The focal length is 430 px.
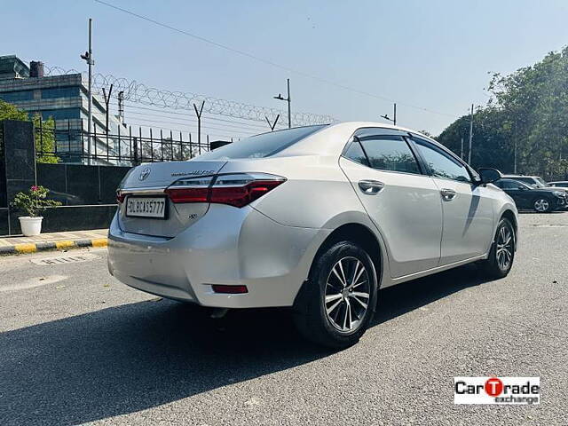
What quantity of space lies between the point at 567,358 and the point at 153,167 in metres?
3.00

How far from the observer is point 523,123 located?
3250cm

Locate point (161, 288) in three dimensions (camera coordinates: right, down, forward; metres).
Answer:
(-0.77, 0.48, 2.72)

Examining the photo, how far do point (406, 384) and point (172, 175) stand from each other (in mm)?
1881

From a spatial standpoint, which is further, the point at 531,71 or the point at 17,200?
the point at 531,71

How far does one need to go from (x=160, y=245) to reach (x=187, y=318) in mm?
1228

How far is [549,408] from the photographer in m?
2.21

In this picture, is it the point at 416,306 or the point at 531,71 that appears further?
the point at 531,71

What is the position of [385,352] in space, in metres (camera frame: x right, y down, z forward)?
(0.68, 0.94, 2.90)

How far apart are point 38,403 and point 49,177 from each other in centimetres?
910

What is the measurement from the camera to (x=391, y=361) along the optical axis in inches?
109

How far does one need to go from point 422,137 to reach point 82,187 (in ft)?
30.2

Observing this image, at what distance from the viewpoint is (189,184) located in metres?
2.63

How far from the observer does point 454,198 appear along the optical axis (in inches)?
160

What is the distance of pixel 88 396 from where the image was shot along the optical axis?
7.72 ft

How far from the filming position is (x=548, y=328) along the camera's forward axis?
3342 millimetres

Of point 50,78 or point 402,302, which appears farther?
point 50,78

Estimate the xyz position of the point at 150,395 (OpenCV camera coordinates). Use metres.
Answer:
(-0.73, 0.99, 2.36)

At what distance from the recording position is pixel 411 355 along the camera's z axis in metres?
2.86

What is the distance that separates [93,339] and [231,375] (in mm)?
1285

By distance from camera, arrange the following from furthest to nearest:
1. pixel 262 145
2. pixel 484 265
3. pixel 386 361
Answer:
pixel 484 265 → pixel 262 145 → pixel 386 361

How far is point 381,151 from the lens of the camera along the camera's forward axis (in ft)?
11.6

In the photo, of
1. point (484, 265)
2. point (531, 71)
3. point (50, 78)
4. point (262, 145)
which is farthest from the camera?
point (50, 78)
